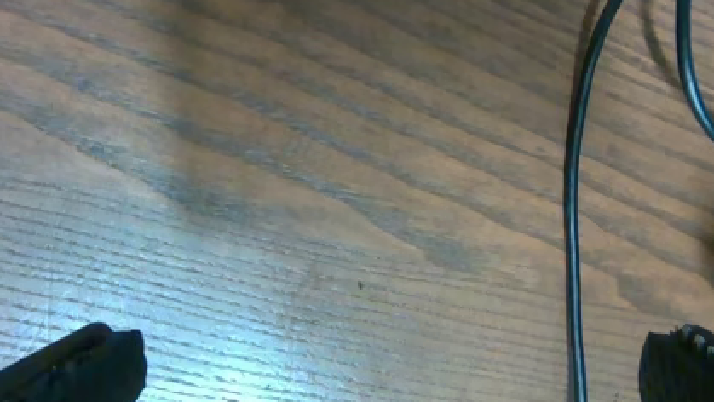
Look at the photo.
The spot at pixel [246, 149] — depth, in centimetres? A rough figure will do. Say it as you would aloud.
Eighteen centimetres.
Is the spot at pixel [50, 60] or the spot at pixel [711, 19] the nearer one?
The spot at pixel [50, 60].
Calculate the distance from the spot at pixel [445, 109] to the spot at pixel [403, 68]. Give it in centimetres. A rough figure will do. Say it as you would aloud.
Two centimetres.
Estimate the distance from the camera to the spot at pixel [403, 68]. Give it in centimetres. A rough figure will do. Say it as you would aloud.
Eighteen centimetres.
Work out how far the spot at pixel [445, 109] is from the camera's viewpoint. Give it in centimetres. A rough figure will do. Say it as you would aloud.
Nineteen centimetres.
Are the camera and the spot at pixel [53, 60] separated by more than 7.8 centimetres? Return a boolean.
True
